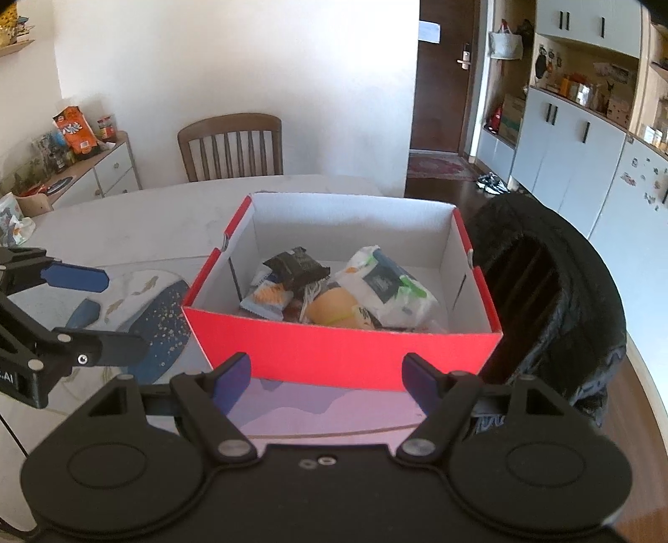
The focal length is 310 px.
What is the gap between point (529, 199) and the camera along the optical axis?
57.9 centimetres

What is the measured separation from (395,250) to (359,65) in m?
1.001

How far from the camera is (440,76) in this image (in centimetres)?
237.4

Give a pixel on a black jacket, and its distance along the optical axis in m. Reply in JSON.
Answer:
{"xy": [557, 304], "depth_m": 0.412}

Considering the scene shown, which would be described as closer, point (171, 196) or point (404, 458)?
point (404, 458)

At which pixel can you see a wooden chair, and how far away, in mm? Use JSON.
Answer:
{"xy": [230, 147], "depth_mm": 1222}

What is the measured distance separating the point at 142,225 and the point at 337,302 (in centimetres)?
49.5

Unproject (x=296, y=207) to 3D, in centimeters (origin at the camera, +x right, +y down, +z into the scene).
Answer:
(-5.0, -8.4, 40.7)

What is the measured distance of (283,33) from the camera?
93.6cm

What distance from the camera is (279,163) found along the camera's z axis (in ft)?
4.011

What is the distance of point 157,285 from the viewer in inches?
16.60

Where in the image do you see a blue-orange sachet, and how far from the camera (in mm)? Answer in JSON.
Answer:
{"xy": [267, 298], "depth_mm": 337}

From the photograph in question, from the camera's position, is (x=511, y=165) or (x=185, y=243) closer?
(x=185, y=243)

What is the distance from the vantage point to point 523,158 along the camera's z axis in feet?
6.490

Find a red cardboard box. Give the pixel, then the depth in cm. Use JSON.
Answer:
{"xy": [343, 346], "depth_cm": 25.0}

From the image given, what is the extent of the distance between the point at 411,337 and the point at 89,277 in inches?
9.70

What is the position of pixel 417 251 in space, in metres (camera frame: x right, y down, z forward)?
(0.117, -0.028, 0.432)

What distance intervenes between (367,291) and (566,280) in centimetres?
37.1

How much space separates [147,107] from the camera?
1.039 meters

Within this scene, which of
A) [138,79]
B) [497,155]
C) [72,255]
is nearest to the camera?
[72,255]

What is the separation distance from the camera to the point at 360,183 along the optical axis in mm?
662

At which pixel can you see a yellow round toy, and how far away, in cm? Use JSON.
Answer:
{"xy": [334, 306], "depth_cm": 28.3}

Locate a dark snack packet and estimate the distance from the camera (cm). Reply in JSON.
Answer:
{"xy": [297, 264], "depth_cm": 34.2}
